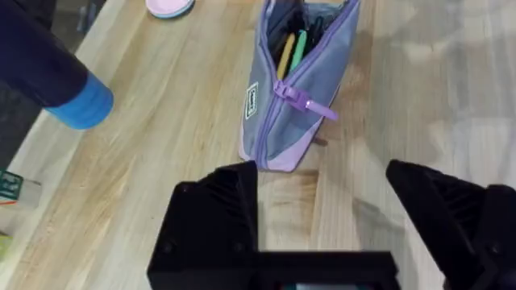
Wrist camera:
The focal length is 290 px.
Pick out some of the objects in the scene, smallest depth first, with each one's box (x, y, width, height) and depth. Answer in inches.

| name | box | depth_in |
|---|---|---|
| gray purple pencil case | [239, 0, 121, 172] | 11.2 |
| dark blue bottle | [0, 0, 113, 129] | 12.1 |
| small green white bottle | [0, 170, 41, 39] | 13.3 |
| green pen | [289, 30, 18, 42] | 14.5 |
| yellow pen | [277, 33, 18, 47] | 14.6 |
| black pen | [305, 16, 18, 39] | 14.9 |

